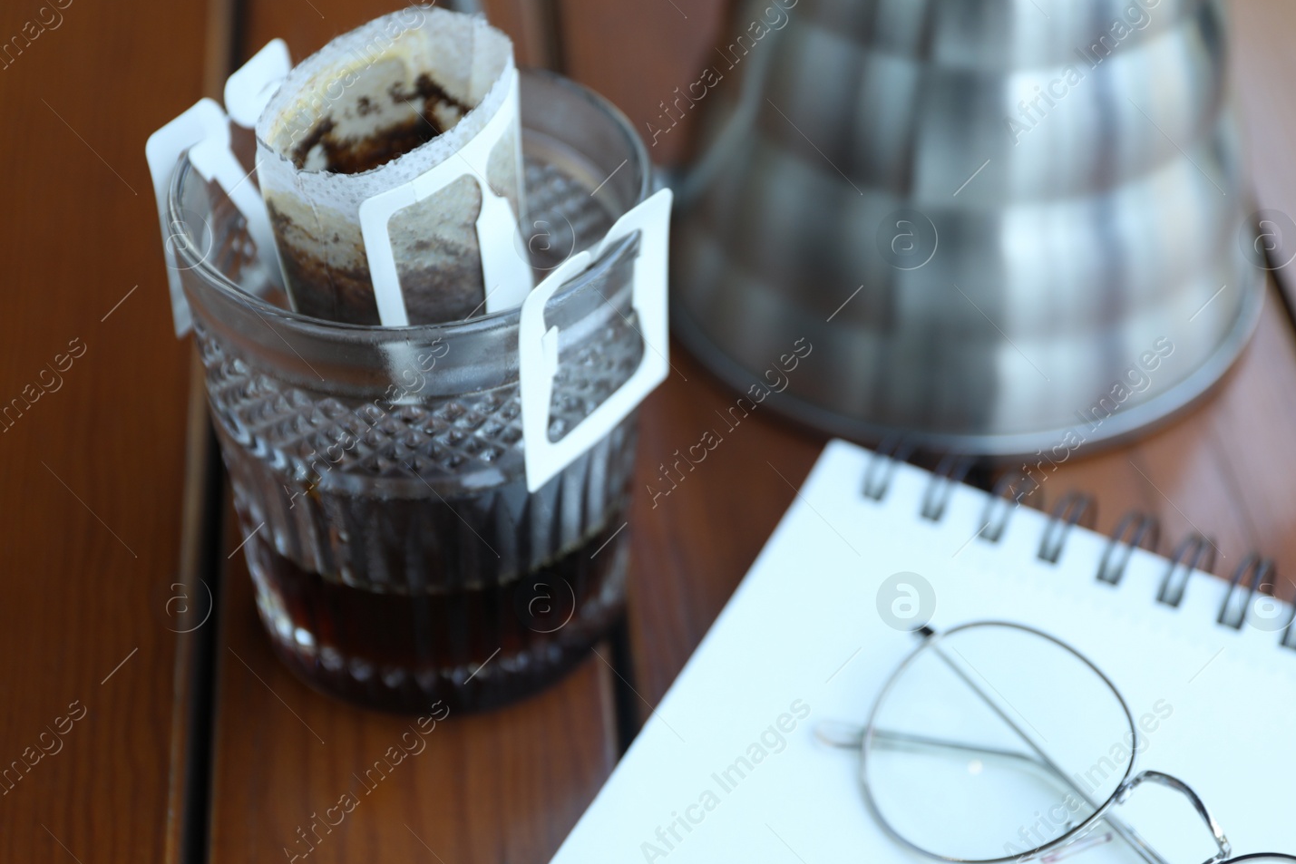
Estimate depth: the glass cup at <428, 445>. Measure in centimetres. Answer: around 33.3 centimetres
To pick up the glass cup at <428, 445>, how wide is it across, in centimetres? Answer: around 7.4 centimetres
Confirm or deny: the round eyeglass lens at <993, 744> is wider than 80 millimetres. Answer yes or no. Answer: no
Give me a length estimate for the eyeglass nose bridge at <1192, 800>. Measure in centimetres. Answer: around 2.1 centimetres
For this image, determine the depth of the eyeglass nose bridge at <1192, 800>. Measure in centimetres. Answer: around 34.5 centimetres
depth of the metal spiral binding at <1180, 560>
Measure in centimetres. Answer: around 39.4 centimetres
